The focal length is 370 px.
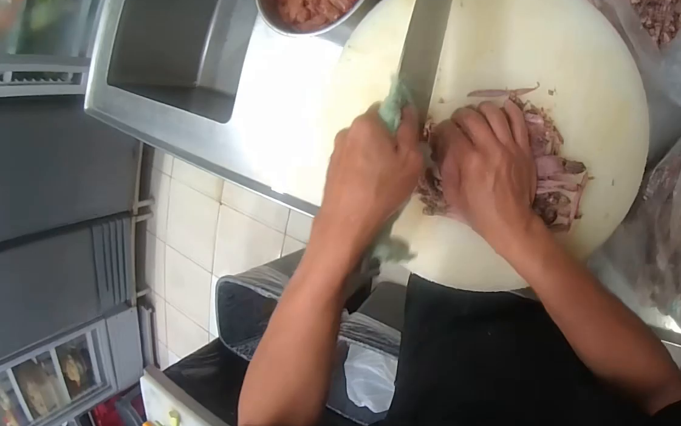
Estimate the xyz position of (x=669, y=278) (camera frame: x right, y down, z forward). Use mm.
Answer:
(386, 88, 310)

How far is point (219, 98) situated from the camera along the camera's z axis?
1.024m

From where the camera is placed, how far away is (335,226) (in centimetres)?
29.0

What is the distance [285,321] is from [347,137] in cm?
16.0

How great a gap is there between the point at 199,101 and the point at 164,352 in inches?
68.88

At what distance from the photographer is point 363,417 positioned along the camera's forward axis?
956 mm

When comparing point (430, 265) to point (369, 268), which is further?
point (430, 265)

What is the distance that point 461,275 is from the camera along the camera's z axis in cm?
40.1

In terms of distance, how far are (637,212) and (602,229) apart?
2.37 inches

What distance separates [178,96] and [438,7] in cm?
94.1

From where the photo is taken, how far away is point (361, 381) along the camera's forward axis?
1.064 m

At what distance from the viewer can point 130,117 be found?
2.334ft

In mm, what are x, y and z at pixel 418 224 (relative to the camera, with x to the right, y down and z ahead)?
(87, 14, 412)

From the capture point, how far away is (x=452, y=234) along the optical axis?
400 millimetres

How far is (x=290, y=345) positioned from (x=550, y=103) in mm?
345

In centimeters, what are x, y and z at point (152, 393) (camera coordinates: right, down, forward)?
(-55.3, 51.0, 87.2)

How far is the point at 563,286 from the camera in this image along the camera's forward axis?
28.0cm

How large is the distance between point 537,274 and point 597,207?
11.0cm

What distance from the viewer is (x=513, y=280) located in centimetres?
37.9
